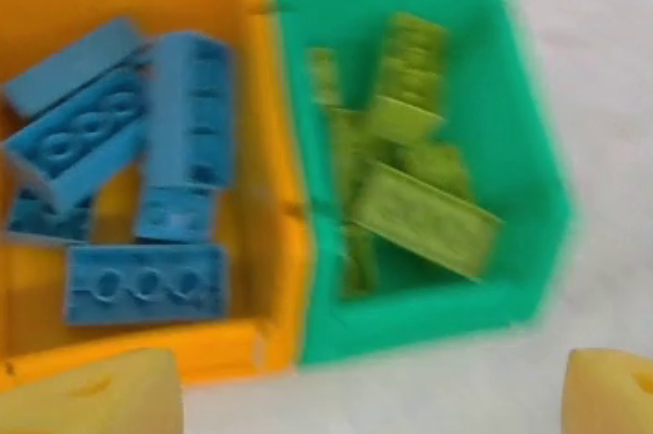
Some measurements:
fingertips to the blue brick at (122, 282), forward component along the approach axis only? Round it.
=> 17 cm
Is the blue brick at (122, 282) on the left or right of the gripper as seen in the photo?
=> Left
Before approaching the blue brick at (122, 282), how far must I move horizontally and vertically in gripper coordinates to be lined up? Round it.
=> 10 cm left, then 12 cm down
